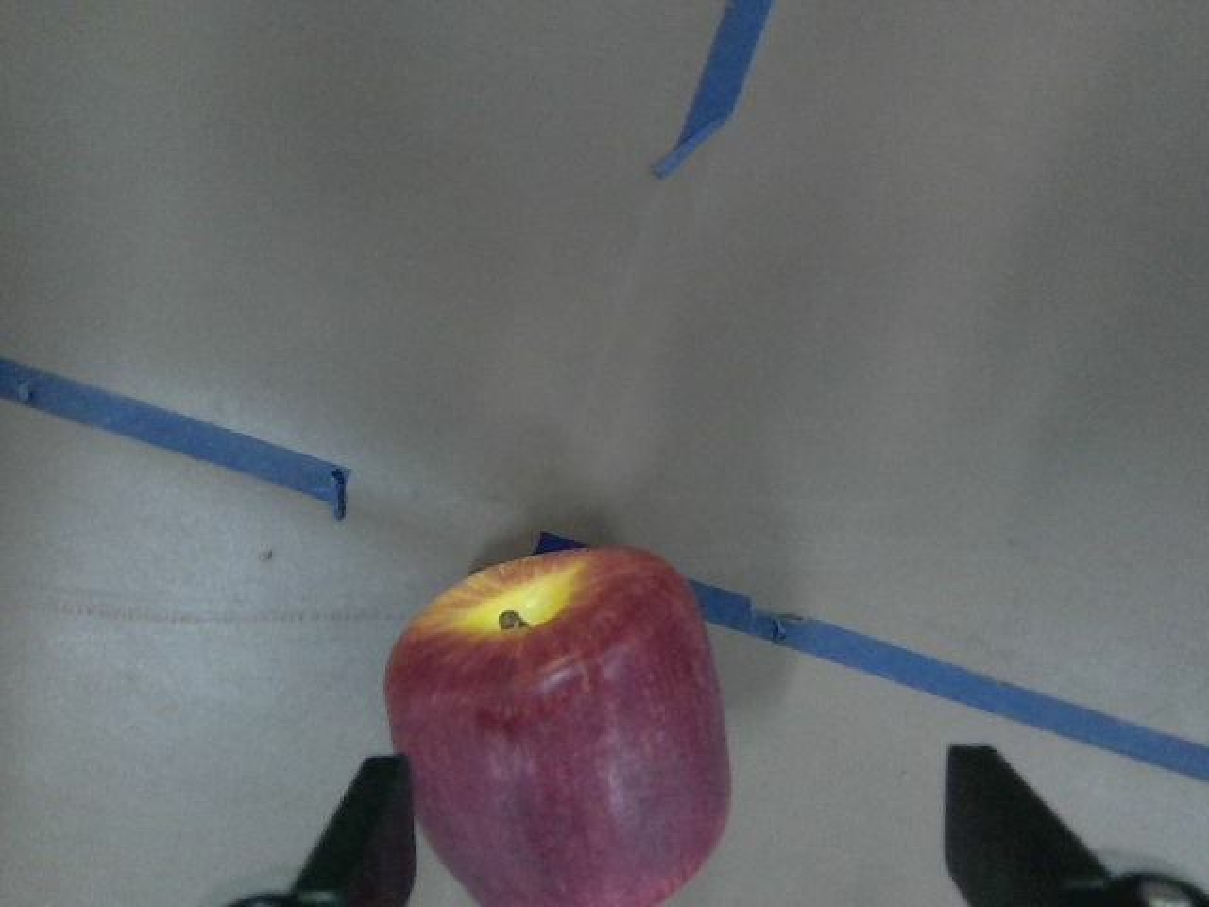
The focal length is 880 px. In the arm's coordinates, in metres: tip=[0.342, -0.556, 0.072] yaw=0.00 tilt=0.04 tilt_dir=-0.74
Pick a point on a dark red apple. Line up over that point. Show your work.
Dark red apple: at (556, 703)
Going straight down, the gripper lands at: (665, 733)
Error right in the picture: about -0.021 m
Error up in the picture: about 0.009 m
Picture right, in the arm's axes = (cos(yaw), sin(yaw)) = (cos(0.00), sin(0.00)) = (1.000, 0.000)
Picture up, in the arm's axes = (-sin(yaw), cos(yaw)) = (0.000, 1.000)
Move = error right * picture right + error up * picture up = -0.021 * (1.000, 0.000) + 0.009 * (0.000, 1.000) = (-0.021, 0.009) m
New position = tip + move = (0.342, -0.556) + (-0.021, 0.009) = (0.321, -0.547) m
Length of the move = sqrt((-0.021)^2 + 0.009^2) = 0.023 m
Already lined up (within 0.02 m)? 0.023 >= 0.02, so no
